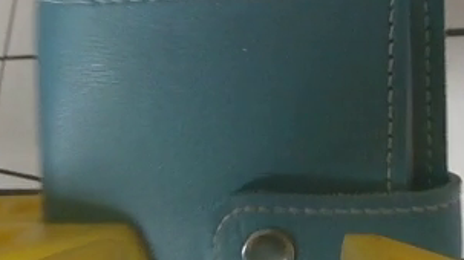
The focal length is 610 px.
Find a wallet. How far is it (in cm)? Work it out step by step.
Pixel: (254, 120)
Edges: (46, 203), (458, 182)
Size in pixels = sqrt((458 - 46)^2 + (203 - 182)^2) = 413 px
True size ≈ 7.9 cm
Distance = focal length * true size / size in pixels = 610 * 7.9 / 413 = 11.7 cm
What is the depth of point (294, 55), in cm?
10.8
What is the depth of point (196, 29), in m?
0.112
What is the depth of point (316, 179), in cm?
10.8
